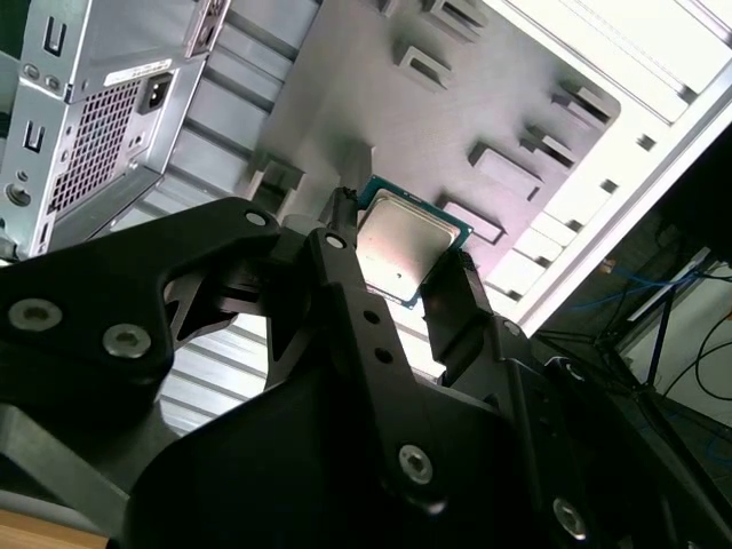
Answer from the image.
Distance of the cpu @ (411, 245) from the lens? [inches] 6.1 inches
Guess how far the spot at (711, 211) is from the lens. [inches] 43.8 inches
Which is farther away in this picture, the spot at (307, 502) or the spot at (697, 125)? The spot at (697, 125)
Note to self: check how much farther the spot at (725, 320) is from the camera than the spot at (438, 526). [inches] 49.0 inches
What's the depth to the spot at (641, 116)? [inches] 13.0 inches
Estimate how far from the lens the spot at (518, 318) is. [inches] 16.6 inches
